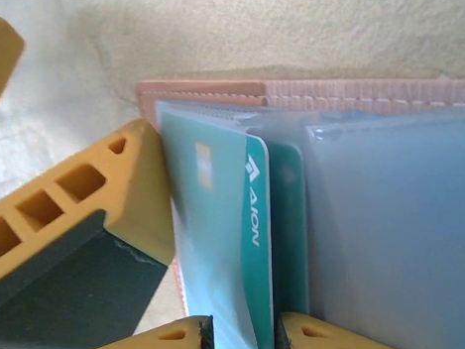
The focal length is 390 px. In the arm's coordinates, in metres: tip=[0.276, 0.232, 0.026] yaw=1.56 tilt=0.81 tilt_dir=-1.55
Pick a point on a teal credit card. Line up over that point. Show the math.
Teal credit card: at (225, 232)
Going straight down, the gripper lands at: (251, 326)
Error right in the picture: about -0.012 m
Error up in the picture: about 0.020 m
Picture right, in the arm's axes = (cos(yaw), sin(yaw)) = (cos(1.56), sin(1.56)) = (0.011, 1.000)
Picture up, in the arm's axes = (-sin(yaw), cos(yaw)) = (-1.000, 0.011)
Move = error right * picture right + error up * picture up = -0.012 * (0.011, 1.000) + 0.020 * (-1.000, 0.011) = (-0.020, -0.012) m
Target = tip + move = (0.276, 0.232) + (-0.020, -0.012) = (0.256, 0.220) m
Length of the move = sqrt((-0.020)^2 + (-0.012)^2) = 0.023 m
Lined up already (within 0.02 m)? 0.023 >= 0.02, so no
